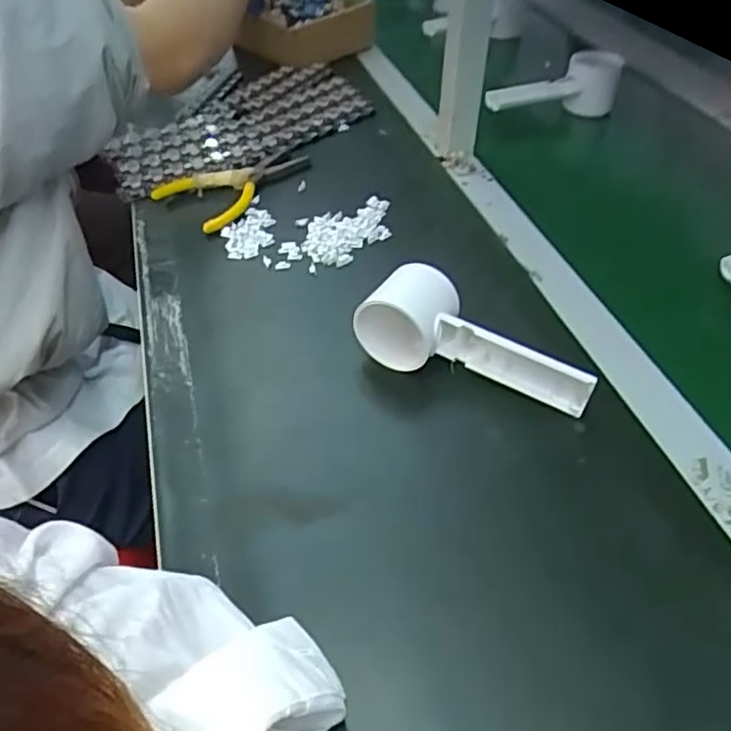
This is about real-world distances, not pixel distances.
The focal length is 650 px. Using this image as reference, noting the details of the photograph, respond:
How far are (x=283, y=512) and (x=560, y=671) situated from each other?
6.86 inches

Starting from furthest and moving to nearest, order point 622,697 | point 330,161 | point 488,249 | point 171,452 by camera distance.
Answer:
point 330,161 > point 488,249 > point 171,452 > point 622,697

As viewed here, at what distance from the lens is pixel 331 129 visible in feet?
2.251

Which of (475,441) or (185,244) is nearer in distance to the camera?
(475,441)

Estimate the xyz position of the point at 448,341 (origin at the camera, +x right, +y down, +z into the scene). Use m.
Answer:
(0.056, -0.016, 0.442)

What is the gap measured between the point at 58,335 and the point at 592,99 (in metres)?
0.621

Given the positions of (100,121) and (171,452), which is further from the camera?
(100,121)

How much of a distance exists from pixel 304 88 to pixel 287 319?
365 millimetres

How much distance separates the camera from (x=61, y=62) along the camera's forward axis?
0.423 meters

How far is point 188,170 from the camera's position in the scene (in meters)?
0.634

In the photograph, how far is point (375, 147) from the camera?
2.232ft

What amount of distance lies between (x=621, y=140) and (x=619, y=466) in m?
0.540

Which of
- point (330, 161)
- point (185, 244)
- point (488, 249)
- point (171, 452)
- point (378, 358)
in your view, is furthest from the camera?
point (330, 161)

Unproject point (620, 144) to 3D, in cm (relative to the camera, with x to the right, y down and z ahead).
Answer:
(31.0, -26.8, 79.4)

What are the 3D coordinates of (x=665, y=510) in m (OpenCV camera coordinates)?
(0.173, 0.084, 0.377)

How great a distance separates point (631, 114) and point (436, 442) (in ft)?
1.832

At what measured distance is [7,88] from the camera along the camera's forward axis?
45.2 cm

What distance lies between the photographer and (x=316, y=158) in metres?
0.659

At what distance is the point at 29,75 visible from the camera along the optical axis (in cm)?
43.5

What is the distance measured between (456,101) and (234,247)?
257mm

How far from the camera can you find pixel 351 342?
1.512ft

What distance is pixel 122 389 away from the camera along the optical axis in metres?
0.746

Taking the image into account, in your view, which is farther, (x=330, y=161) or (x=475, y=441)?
(x=330, y=161)
